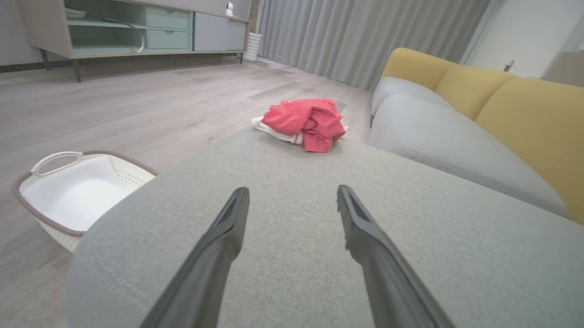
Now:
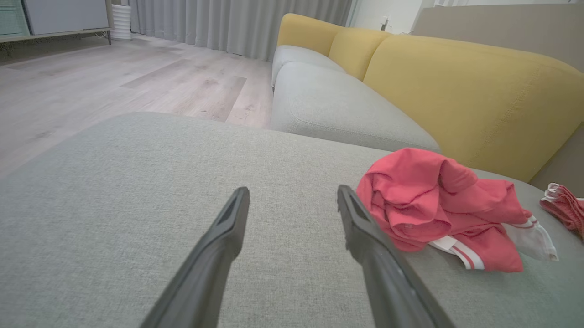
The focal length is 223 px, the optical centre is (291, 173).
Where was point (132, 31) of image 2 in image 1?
[258, 54]
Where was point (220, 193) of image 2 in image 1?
[359, 188]
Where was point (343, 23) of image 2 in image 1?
[457, 60]
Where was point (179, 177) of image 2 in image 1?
[329, 170]
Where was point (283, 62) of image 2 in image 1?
[388, 92]
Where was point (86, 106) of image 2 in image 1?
[222, 109]
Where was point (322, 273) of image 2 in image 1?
[446, 267]
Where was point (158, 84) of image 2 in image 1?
[273, 100]
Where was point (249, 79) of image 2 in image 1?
[348, 105]
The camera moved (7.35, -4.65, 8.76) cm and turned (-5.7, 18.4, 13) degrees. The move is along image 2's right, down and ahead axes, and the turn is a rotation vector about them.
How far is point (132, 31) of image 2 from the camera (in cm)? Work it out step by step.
Same point in image 1: (258, 54)
Lens distortion: too large to triangulate
Estimated depth ≈ 308.5 cm
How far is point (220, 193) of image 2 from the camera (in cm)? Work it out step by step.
Same point in image 1: (359, 188)
Lens distortion: small
Without the rotation = (359, 188) rotated by (5.7, -18.4, -13) degrees = (285, 159)
Shift in x = 285 - 220 = 65 px
Pixels from centre = 285 - 291 = -6 px
Depth = (focal length · move right - pixels from centre · move ahead) / shift = (223 · 7.35 - (-6) · 8.76) / 65 = (1639.05 - (-52.56)) / 65 = 1691.61 / 65 = 26.0 cm
